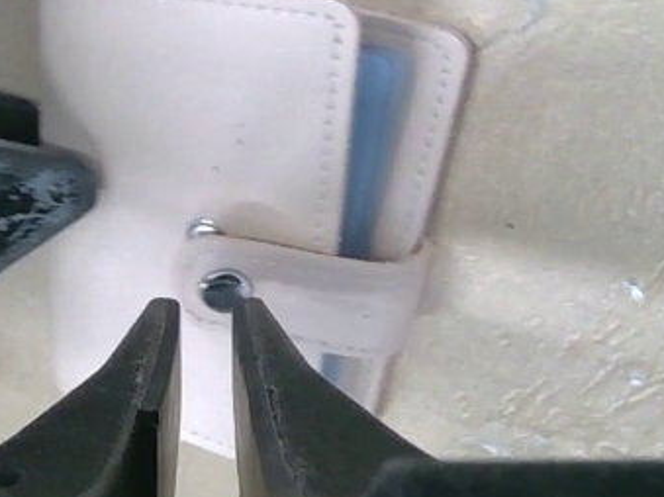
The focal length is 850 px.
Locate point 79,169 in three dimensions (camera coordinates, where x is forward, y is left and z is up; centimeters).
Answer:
(16.5, 5.1, 1.6)

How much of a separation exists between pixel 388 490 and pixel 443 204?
0.136m

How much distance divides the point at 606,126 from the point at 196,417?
11.2 centimetres

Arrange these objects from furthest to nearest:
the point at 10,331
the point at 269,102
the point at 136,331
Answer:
the point at 10,331
the point at 269,102
the point at 136,331

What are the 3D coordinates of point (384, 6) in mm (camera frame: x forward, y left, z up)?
(158, -9, 45)

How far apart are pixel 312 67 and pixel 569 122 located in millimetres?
47

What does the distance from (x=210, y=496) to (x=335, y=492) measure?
168 mm

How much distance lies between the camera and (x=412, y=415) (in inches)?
7.77

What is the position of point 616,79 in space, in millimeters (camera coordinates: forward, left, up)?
(153, -48, 29)

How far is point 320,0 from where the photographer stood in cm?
14.6

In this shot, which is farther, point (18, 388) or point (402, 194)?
point (18, 388)

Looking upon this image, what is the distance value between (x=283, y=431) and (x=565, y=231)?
95 mm

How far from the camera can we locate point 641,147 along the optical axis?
0.513 ft

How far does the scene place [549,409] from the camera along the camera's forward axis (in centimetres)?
18.6

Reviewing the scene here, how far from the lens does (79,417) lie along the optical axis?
8.9cm

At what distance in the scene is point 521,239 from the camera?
0.560 feet

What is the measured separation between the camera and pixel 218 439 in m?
0.207

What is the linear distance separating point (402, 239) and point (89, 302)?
7.5cm

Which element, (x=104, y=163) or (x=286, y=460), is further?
(x=104, y=163)

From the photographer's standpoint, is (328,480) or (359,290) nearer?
(328,480)

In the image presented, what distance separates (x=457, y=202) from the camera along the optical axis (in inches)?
6.74

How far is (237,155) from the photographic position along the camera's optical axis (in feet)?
0.535

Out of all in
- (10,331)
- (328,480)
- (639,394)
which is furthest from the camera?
(10,331)
